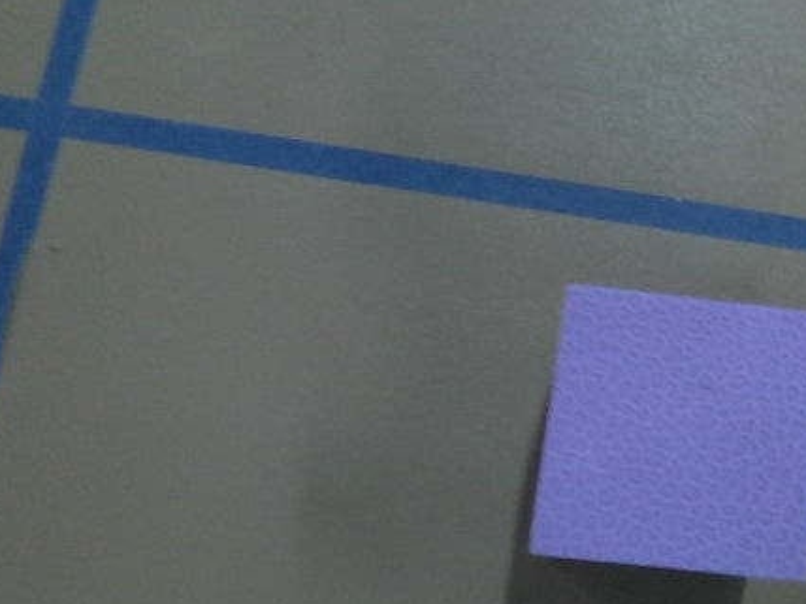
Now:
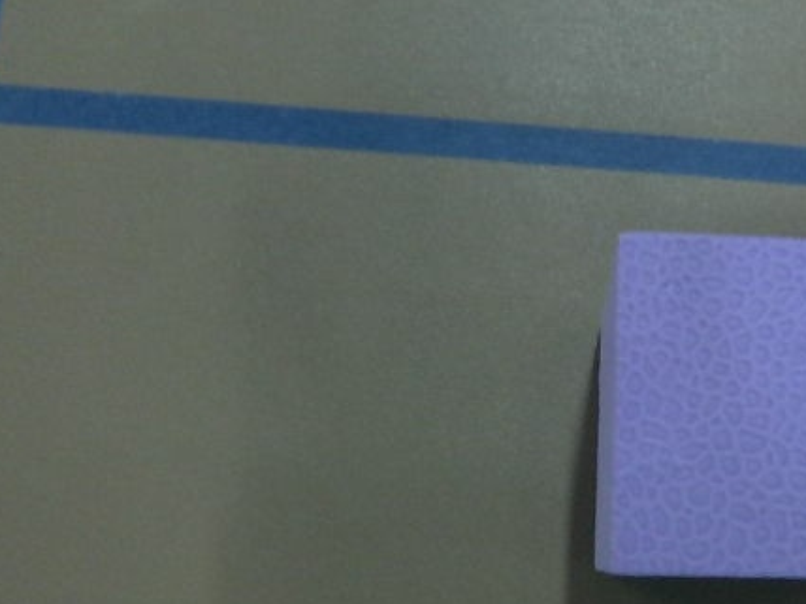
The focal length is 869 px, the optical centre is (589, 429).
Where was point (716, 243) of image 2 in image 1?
[643, 297]
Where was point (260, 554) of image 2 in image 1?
[261, 516]
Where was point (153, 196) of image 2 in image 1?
[199, 209]
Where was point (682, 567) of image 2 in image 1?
[590, 553]
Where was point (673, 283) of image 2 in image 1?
[605, 326]
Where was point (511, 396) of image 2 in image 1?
[482, 402]
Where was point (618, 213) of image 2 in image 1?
[588, 255]
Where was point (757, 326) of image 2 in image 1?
[669, 366]
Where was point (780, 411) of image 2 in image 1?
[680, 436]
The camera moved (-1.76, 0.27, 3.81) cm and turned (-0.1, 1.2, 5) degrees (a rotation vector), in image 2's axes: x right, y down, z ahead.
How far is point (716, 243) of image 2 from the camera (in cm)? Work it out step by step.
Match in image 1: (643, 297)
Lens distortion: small
Without the rotation = (643, 297) rotated by (0.1, -1.2, -5) degrees = (613, 292)
Shift in x = 613 - 716 = -103 px
Pixels from centre = 613 - 589 = 24 px
Depth = (focal length * move right - pixels from centre * move ahead) / shift = (869 * (-1.76) - 24 * 3.81) / (-103) = (-1529.44 - 91.44) / (-103) = -1620.88 / (-103) = 15.7 cm
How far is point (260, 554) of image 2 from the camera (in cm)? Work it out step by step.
Match in image 1: (261, 516)
Lens distortion: small
Without the rotation = (261, 516) rotated by (0.1, -1.2, -5) degrees = (249, 544)
Shift in x = 249 - 260 = -11 px
Pixels from centre = 249 - 589 = -340 px
Depth = (focal length * move right - pixels from centre * move ahead) / shift = (869 * (-1.76) - (-340) * 3.81) / (-11) = (-1529.44 - (-1295.4)) / (-11) = -234.04 / (-11) = 21.3 cm
